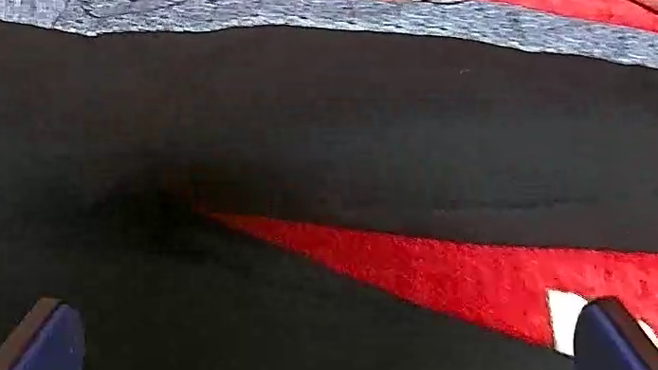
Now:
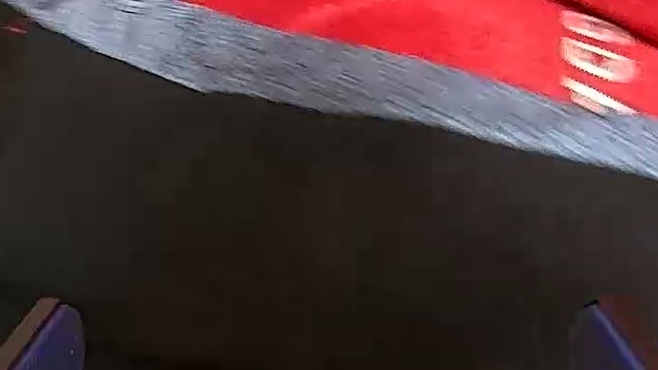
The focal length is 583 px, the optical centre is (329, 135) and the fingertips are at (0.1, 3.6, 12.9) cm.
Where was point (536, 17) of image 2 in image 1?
out of view
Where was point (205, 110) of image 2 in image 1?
[99, 48]
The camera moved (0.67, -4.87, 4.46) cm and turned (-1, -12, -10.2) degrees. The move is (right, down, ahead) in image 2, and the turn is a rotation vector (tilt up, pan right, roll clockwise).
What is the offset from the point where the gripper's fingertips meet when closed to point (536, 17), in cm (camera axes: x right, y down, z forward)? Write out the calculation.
Match in image 1: out of view, so can't triangulate
Depth ~ 27.9 cm
Right of the camera ~ 10.5 cm
Down from the camera ~ -6.0 cm
From the fingertips = (right, down, depth) - fingertips = (10.5, -6.0, 27.9) - (0.1, 3.6, 12.9) = (10.4, -9.6, 15.0) cm
Between the fingers? no
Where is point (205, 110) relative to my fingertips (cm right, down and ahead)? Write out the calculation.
Match in image 1: (99, 48)
Lens distortion: too large to triangulate
Depth ~ 20.9 cm
Right of the camera = (x - centre x) * depth / focal length = (205 - 329) * 20.9 / 583 = -4.4 cm
Down from the camera = (y - centre y) * depth / focal length = (110 - 135) * 20.9 / 583 = -0.9 cm
From the fingertips = (right, down, depth) - fingertips = (-4.4, -0.9, 20.9) - (0.1, 3.6, 12.9) = (-4.5, -4.5, 8.0) cm
Between the fingers? no
